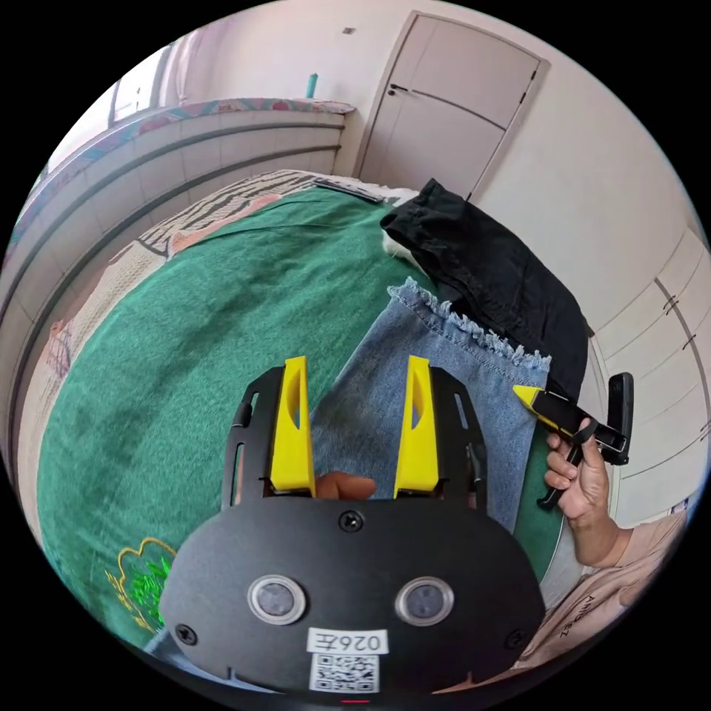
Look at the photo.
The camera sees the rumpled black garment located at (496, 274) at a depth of 0.364 meters.
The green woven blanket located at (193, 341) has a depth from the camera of 0.216 meters.
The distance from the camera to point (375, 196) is 0.500 meters.
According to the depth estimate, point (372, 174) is 1.675 meters from the camera.
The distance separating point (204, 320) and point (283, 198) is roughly 0.400 meters.
